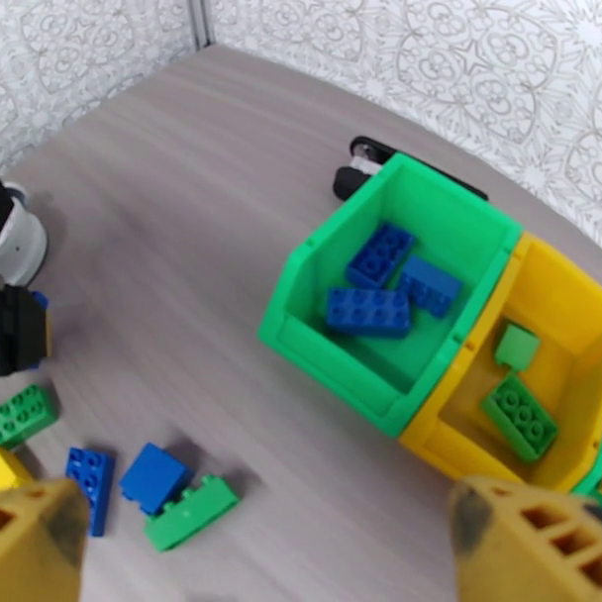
Q1. Suppose a tracker confused the two and placed the flat green brick at (193, 510) at the yellow cube at (1, 468)'s location. In the image, is its error toward the left or right? Format: JSON
A1. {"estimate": "left"}

Q2. Using column numbers that increase to the right, is the column of the yellow cube at (1, 468) the smaller number compared with the square blue brick at (153, 478)? Format: JSON
A2. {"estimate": "yes"}

Q3. Of two statements, 'the square blue brick at (153, 478) is left of the centre' and 'the square blue brick at (153, 478) is right of the centre', which is false, the first or the second? Format: JSON
A3. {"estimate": "the second"}

Q4. Suppose I flip the picture like a mirror. Where does the flat green brick at (193, 510) land relative to the long blue brick at (91, 475): left or right? Format: JSON
A4. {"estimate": "left"}

